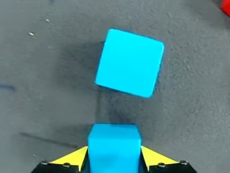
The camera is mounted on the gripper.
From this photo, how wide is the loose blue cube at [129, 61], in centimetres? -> 3.0 cm
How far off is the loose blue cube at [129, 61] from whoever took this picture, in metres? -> 0.085 m
